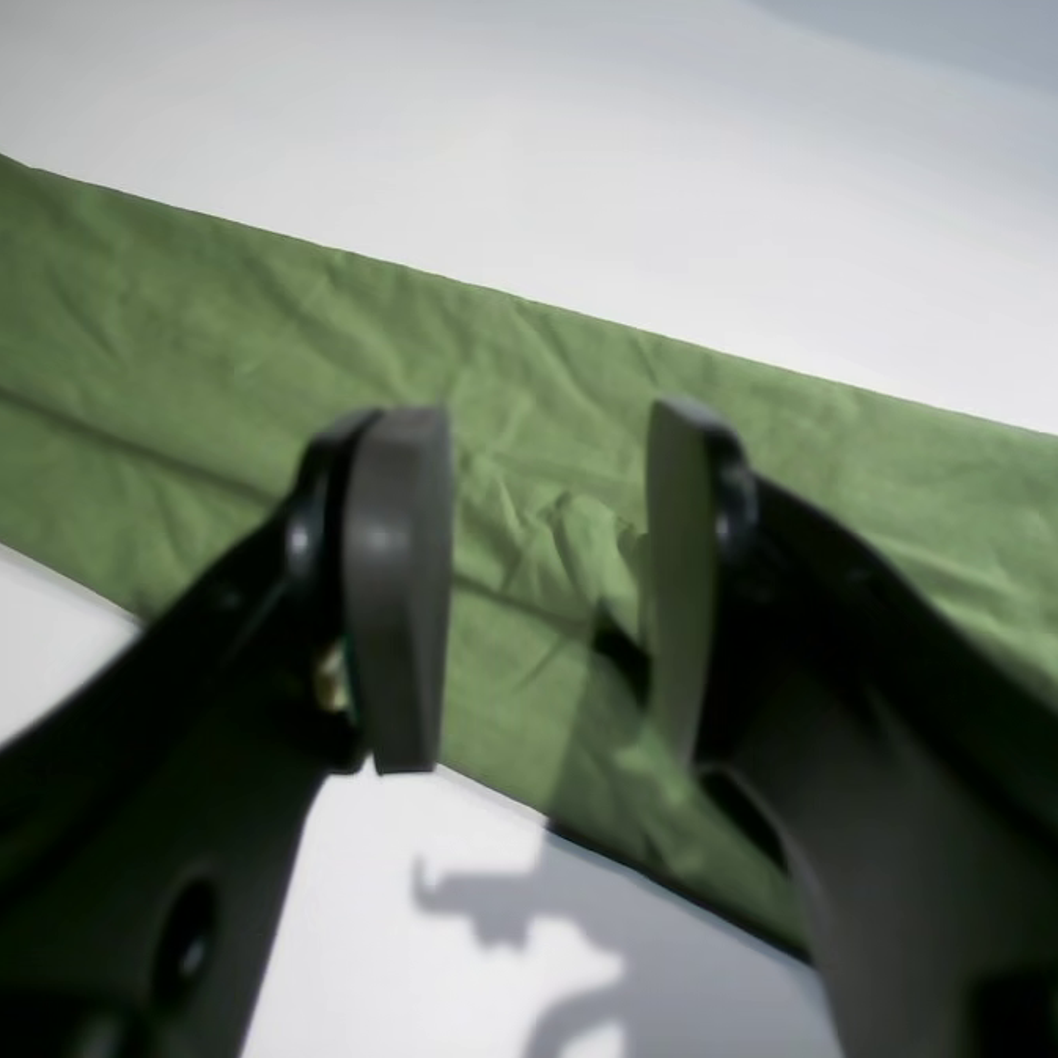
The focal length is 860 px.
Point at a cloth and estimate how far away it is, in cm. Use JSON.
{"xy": [71, 351], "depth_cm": 35.6}
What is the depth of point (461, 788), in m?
0.29
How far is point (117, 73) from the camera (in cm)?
42.0
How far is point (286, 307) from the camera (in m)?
0.36
